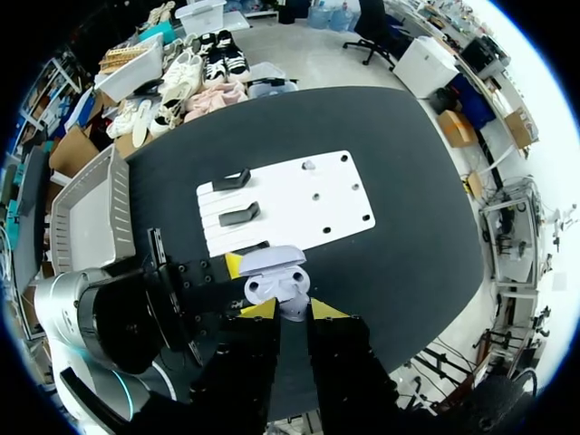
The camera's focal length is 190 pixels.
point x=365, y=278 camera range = 13.0 inches
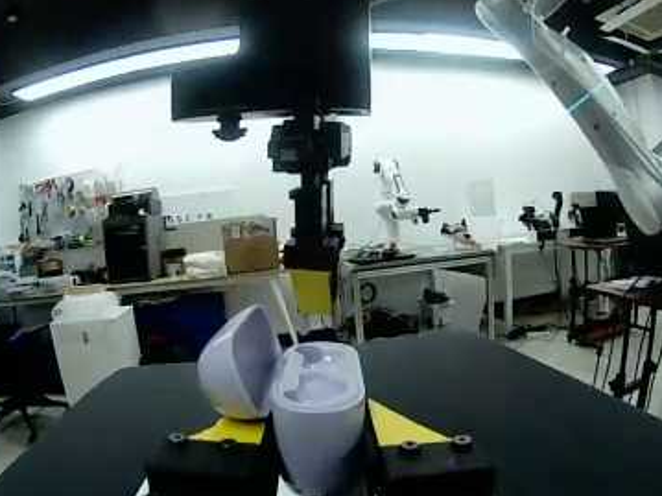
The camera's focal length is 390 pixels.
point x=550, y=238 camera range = 105.6 inches
